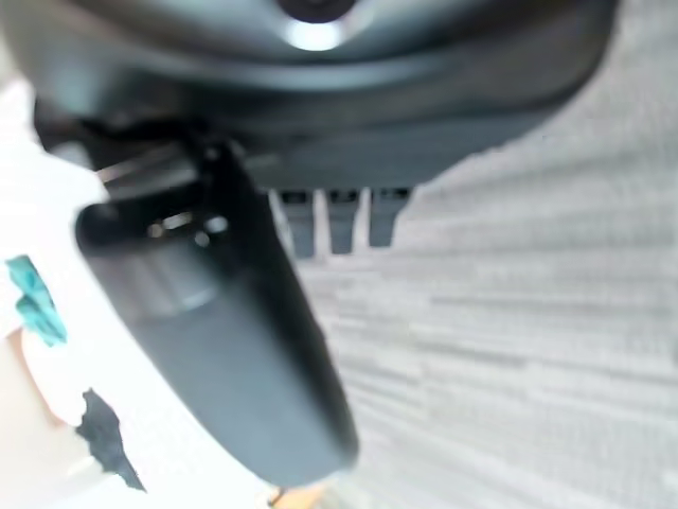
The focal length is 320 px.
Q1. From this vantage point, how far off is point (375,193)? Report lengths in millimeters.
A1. 125 mm

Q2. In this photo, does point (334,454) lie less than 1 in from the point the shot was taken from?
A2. no

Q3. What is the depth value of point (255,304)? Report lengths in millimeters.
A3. 64 mm

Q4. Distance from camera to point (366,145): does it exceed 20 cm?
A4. no

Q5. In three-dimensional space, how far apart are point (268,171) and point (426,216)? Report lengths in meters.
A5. 0.677 m

